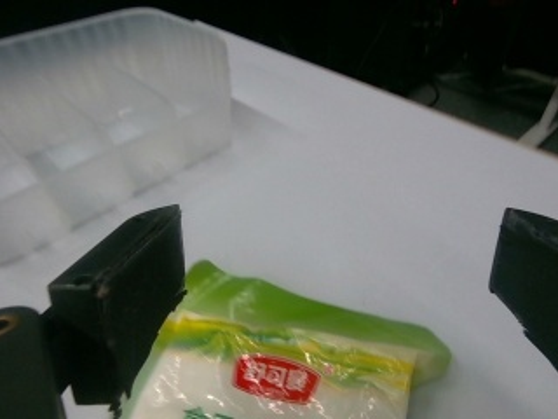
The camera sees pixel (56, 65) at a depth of 0.343 meters.
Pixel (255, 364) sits 0.184 meters from the camera.
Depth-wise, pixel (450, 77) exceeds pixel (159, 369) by 1.717 meters.
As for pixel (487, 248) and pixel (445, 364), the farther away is pixel (487, 248).
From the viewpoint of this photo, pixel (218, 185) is 0.316 meters away.
